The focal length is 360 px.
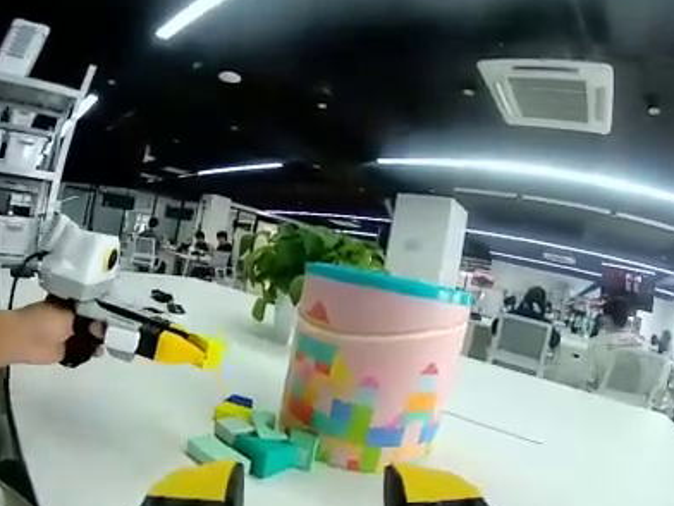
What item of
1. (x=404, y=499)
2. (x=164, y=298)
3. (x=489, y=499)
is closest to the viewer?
(x=404, y=499)

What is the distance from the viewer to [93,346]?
0.284 m

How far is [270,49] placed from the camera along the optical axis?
2724 millimetres

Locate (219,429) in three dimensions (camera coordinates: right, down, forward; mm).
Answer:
(-115, 173, 312)

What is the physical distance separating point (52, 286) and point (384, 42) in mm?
2777

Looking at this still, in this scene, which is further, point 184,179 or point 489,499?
point 184,179

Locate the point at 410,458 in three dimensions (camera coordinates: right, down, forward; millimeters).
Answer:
(84, 216, 337)

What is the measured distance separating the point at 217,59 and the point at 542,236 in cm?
547.8

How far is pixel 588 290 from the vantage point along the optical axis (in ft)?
16.370

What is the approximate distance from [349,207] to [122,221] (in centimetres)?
403.1

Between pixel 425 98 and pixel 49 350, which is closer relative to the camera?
pixel 49 350

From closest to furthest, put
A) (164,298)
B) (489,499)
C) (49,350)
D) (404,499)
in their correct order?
1. (404,499)
2. (49,350)
3. (489,499)
4. (164,298)

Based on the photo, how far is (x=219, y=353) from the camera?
0.327 metres

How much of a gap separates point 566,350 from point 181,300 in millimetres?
2868

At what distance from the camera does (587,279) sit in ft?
16.612

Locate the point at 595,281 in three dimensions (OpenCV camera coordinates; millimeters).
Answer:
(4402, 299, 4967)

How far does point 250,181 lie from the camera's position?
6.034 m

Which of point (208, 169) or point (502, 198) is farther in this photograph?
point (208, 169)

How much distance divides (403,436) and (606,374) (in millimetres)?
2336

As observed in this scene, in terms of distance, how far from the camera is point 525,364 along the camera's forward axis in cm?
240.8

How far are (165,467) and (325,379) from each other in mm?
178

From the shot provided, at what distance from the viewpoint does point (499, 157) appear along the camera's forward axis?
3.754 meters

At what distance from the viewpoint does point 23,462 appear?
175 mm
